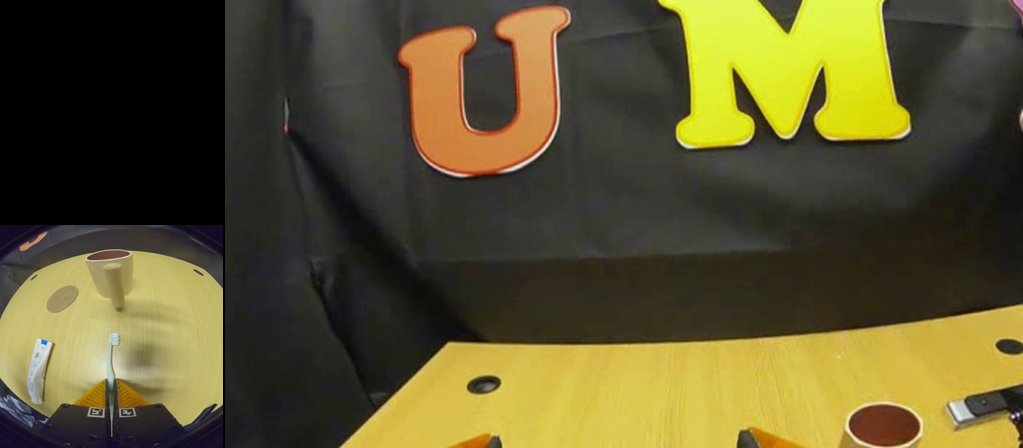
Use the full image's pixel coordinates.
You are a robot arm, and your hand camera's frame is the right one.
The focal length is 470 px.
**Question:** checking depth order, point [894, 3] or point [492, 112] nearer the camera? Tell me briefly.
**Answer:** Point [894, 3] is closest.

**Question:** Say the depth of point [977, 67]. Report lengths in cm. Tell me briefly.
**Answer:** It's 49.4 centimetres away.

**Question:** Is point [848, 74] at less than 100 centimetres from the camera?
**Answer:** Yes

**Question:** Estimate the distance that separates point [383, 39] and point [977, 67]. Report lengths in cm. Tell me briefly.
**Answer:** The distance is about 94.6 centimetres.

**Question:** Tell me the distance from the camera to point [616, 358]. Report lengths in cm. Tell me briefly.
**Answer:** 66.4 centimetres or so.

**Question:** Could you estimate how far point [383, 39] is from the camera (cm)? Tell me briefly.
**Answer:** That's 67.3 centimetres.

**Question:** In this picture, how far from the camera is point [900, 105] (cm)? Tell me briefly.
**Answer:** Around 56.0 centimetres.

